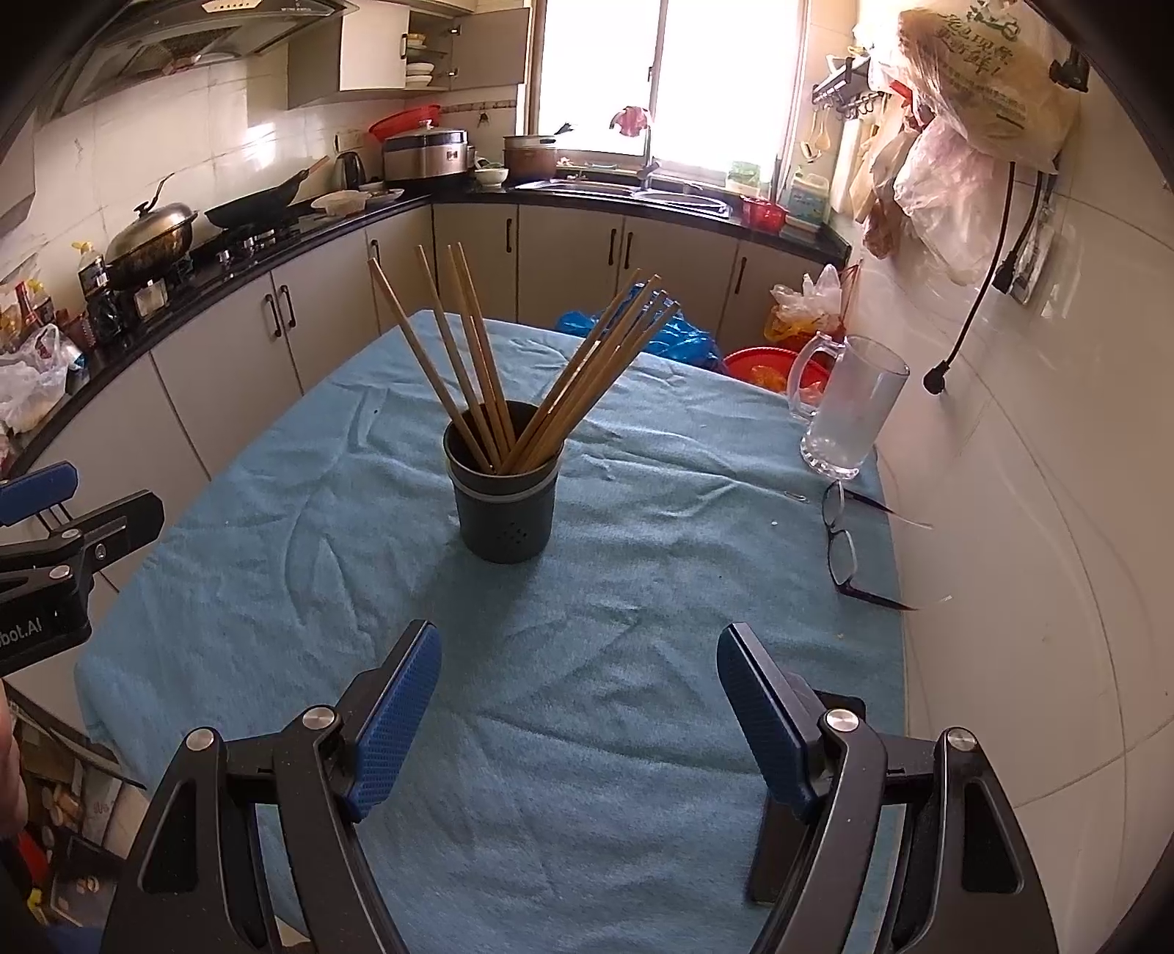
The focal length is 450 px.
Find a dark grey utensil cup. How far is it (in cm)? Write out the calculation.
Pixel: (503, 511)
Endpoints: (454, 491), (553, 503)
Apparent span = √((553 − 454)² + (503 − 491)²) = 100 px
Physical span ≈ 7.1 cm
Depth = focal length × physical span ÷ apparent span = 450 × 7.1 ÷ 100 = 31.9 cm
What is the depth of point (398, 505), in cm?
37.9
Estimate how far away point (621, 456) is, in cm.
44.5
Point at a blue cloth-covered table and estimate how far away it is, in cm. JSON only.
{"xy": [624, 624], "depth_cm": 32.3}
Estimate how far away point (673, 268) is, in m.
1.280
